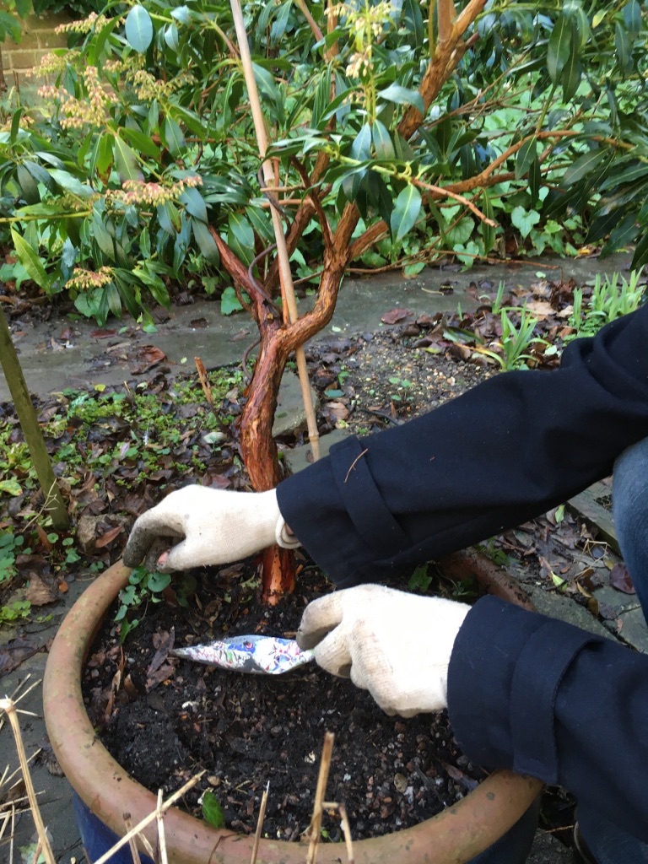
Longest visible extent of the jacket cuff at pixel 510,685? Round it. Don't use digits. Thirteen centimetres
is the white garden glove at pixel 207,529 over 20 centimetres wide No
